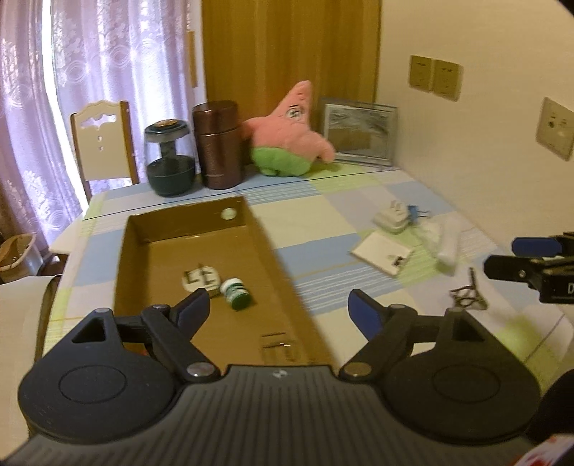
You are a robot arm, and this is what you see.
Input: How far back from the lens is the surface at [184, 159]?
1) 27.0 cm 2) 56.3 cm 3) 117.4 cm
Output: 2
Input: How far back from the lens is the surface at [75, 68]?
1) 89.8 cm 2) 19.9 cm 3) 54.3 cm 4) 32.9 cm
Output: 1
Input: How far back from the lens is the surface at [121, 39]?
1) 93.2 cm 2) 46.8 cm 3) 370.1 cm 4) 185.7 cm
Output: 1
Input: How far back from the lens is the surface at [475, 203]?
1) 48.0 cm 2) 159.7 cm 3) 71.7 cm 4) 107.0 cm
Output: 1
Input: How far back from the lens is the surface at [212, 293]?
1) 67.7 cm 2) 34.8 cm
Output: 2
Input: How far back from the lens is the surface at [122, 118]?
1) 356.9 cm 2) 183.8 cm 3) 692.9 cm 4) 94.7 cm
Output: 4
